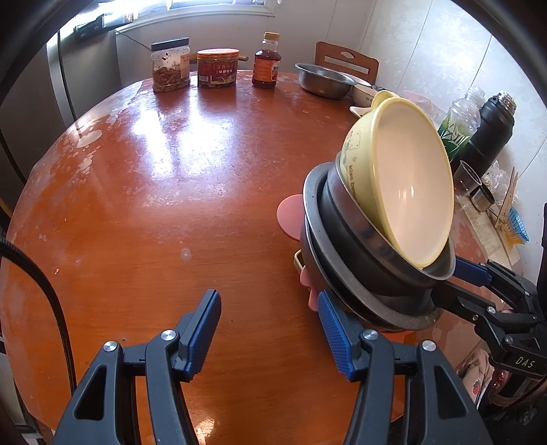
depth reading for the yellow bowl at <407, 178> (centimetres) ... 14.1
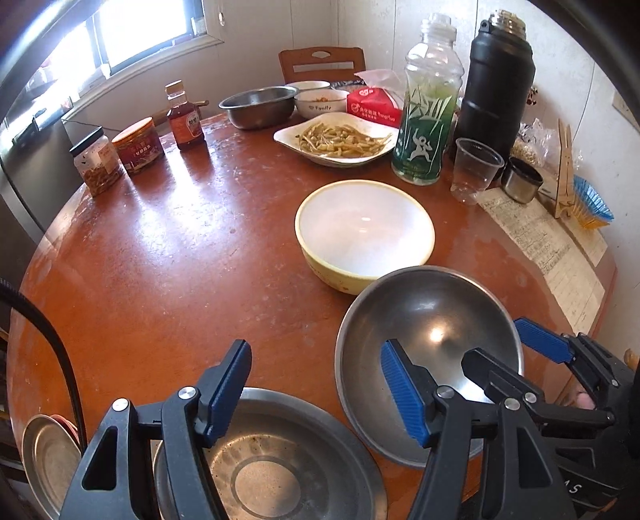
depth reading for the sauce bottle at <185, 118> (centimetres) ... 34.3
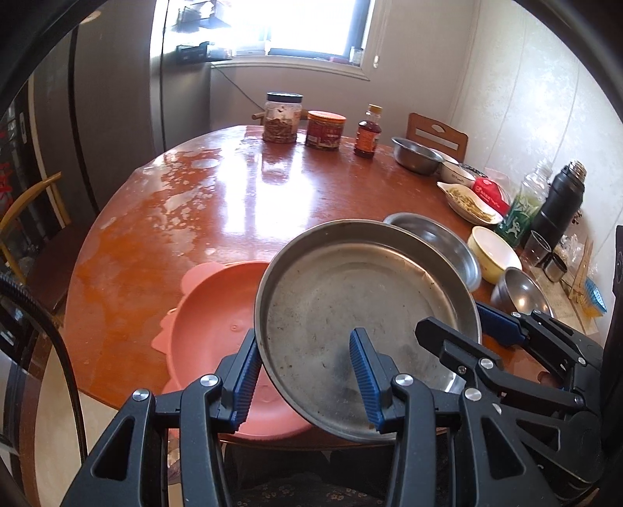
depth reading for the pink plate at <218, 307> (centimetres) ... 19.9
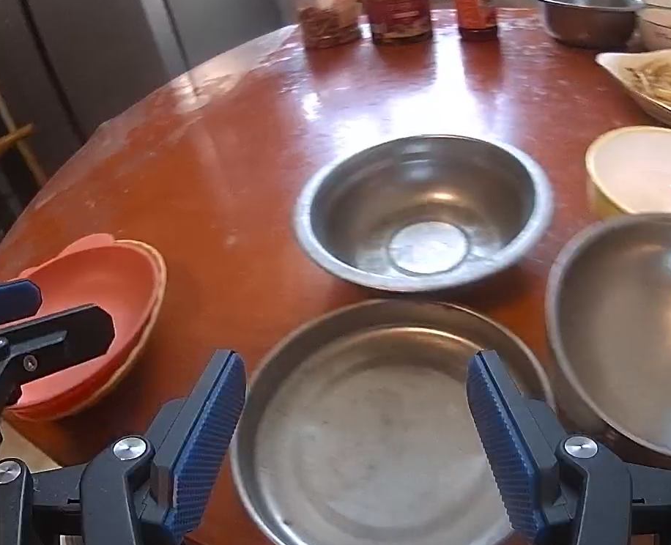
depth reading for the surface at <456, 450> (centimetres) ... 18.3
